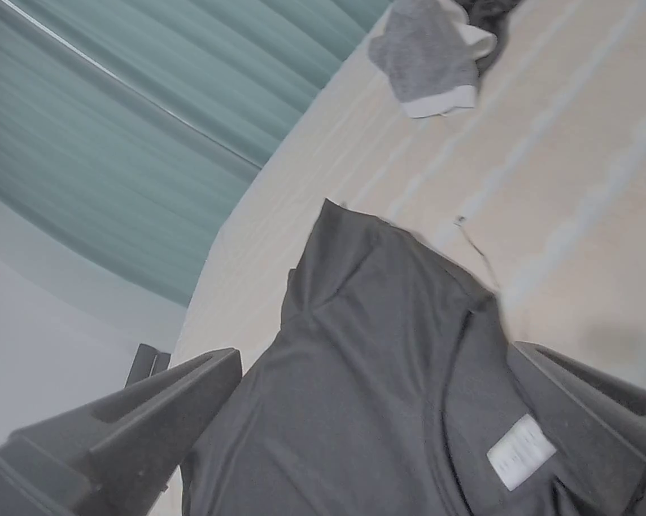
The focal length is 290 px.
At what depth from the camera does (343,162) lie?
47.3 centimetres

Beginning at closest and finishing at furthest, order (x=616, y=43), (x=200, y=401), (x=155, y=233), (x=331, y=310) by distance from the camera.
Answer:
(x=200, y=401) → (x=616, y=43) → (x=331, y=310) → (x=155, y=233)

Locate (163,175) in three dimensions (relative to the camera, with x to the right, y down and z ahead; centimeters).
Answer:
(-105.6, -50.2, 176.9)

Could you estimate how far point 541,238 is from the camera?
14.7 centimetres

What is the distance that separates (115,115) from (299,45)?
3.921ft

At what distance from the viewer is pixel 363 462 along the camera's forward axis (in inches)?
7.50

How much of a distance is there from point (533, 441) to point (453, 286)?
103 millimetres

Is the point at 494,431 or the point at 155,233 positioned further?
the point at 155,233

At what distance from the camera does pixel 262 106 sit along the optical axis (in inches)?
58.29

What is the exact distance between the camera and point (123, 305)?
2282 mm

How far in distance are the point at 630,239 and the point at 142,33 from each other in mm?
1941

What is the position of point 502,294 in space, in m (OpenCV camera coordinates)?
(0.107, 0.025, 0.158)

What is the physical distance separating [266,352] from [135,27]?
177.1 centimetres

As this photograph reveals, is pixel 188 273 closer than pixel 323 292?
No

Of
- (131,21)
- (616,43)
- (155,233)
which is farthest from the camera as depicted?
(155,233)

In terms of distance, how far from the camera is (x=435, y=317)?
189 mm

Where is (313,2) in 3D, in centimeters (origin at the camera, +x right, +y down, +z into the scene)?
(-9.2, -124.2, 111.6)

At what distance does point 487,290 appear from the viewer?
0.538 ft

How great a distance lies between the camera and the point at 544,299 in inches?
5.28

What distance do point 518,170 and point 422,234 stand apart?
96 millimetres

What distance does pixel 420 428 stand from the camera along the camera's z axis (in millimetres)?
166

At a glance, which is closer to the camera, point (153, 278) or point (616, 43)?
point (616, 43)

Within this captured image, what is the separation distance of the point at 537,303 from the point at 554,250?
0.108 feet
